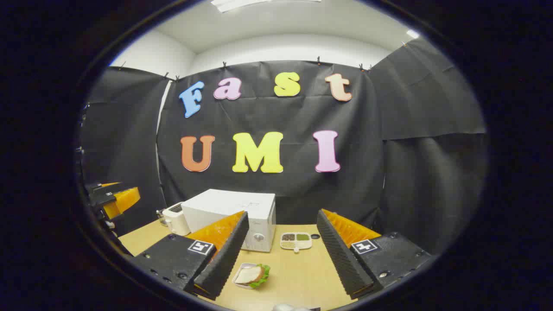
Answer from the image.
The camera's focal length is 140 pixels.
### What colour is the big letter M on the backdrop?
Yellow

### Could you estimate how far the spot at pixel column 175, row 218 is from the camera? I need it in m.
0.471m

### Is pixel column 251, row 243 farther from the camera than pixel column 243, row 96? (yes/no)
no

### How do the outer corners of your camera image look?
Black, outside the round fisheye view

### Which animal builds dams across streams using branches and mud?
Beavers build dams from branches and mud.

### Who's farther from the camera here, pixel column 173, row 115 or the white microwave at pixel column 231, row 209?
pixel column 173, row 115

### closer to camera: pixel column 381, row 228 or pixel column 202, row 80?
pixel column 381, row 228

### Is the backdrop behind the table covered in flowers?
No, the backdrop is plain and dark.

